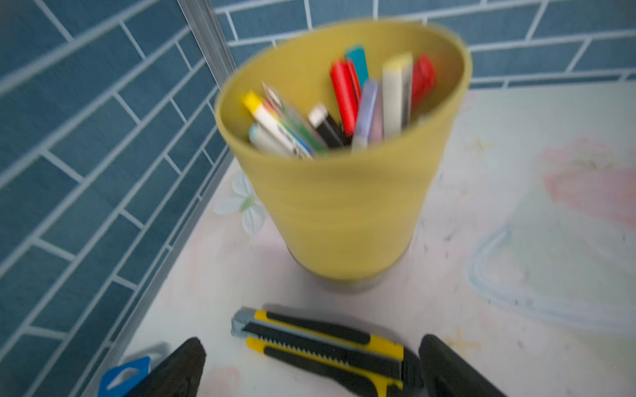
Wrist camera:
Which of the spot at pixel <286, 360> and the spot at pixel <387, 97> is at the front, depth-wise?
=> The spot at pixel <387, 97>
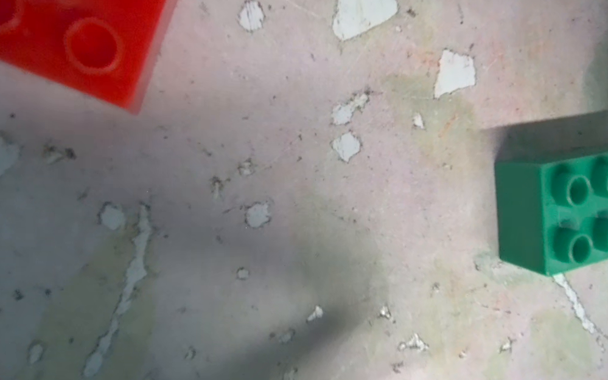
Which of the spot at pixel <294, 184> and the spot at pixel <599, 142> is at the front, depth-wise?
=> The spot at pixel <294, 184>
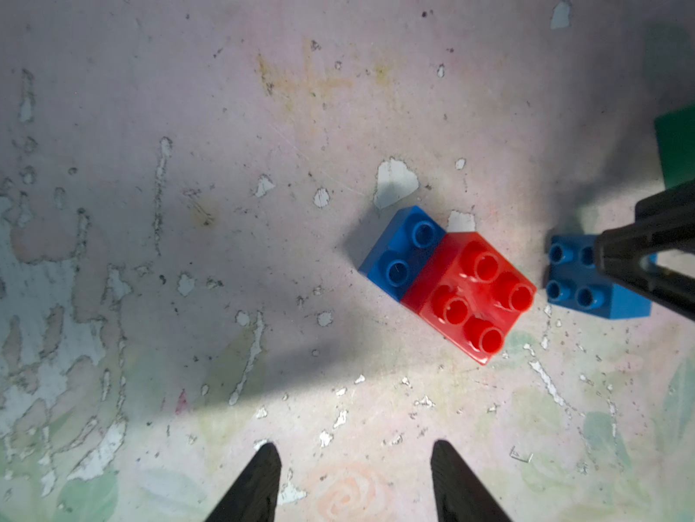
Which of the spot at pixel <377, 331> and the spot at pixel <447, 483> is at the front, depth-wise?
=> The spot at pixel <447, 483>
